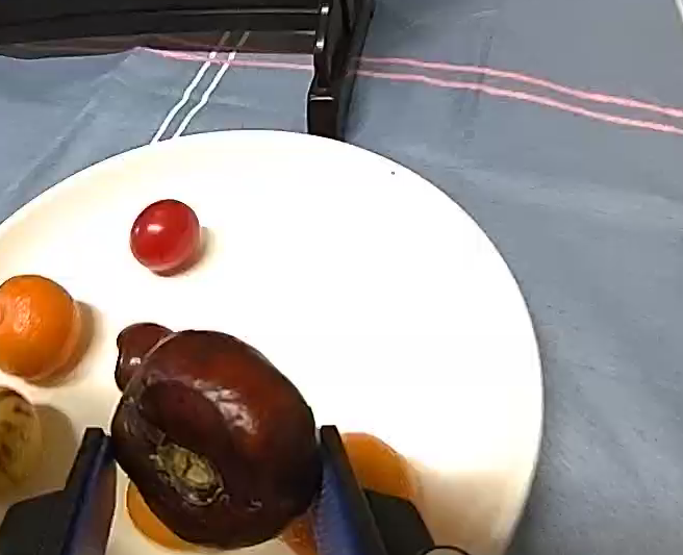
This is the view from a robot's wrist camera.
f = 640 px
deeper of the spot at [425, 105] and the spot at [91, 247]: spot at [425, 105]
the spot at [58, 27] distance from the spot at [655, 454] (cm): 42.9
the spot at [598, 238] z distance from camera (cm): 27.0
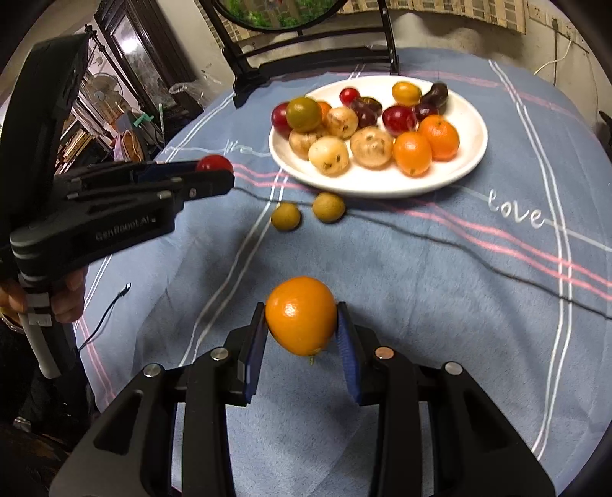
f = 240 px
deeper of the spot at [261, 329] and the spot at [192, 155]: spot at [192, 155]
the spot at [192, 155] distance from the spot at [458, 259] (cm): 42.9
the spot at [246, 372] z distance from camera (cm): 7.2
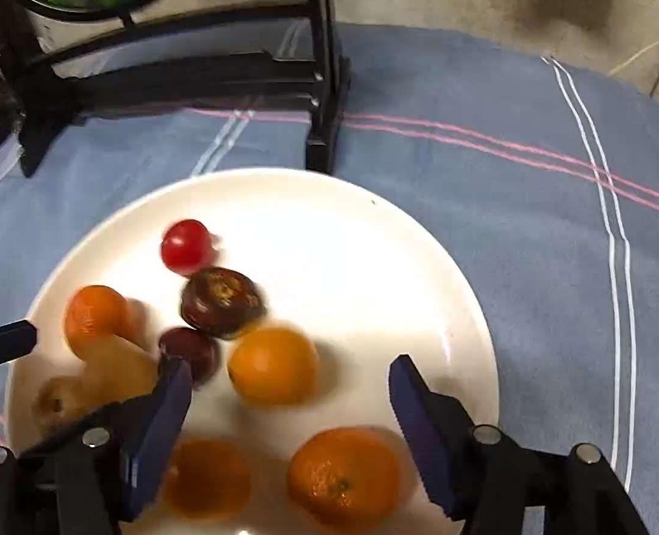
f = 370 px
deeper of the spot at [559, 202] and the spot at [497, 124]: spot at [497, 124]
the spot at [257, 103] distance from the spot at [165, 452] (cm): 31.5
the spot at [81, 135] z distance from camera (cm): 32.6
